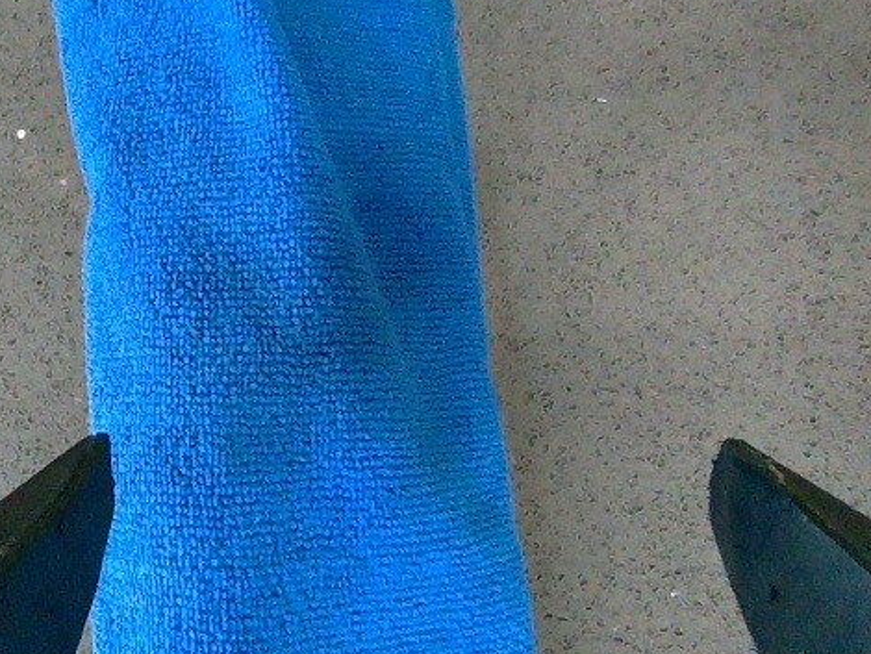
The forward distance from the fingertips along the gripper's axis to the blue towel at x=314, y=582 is one inch.
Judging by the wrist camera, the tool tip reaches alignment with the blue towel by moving down.
